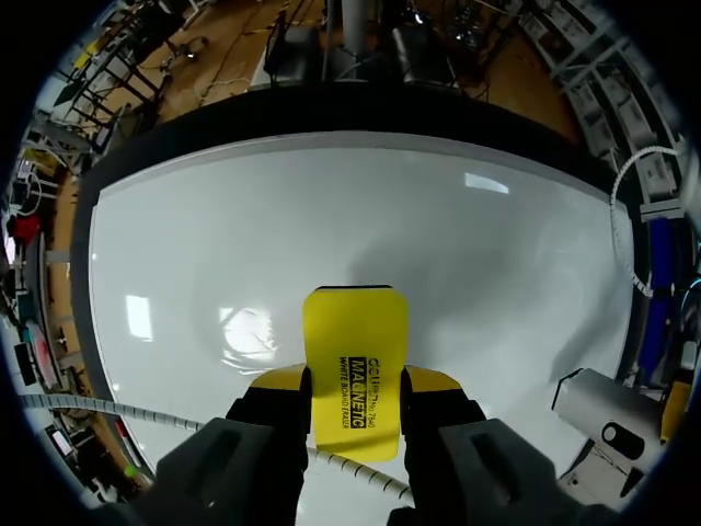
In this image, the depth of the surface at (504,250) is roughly one hundred sixty-eight millimetres.
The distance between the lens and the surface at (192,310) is one hundred sixty-six millimetres.
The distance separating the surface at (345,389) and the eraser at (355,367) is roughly twelve millimetres.
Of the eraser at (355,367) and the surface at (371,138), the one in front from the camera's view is the eraser at (355,367).
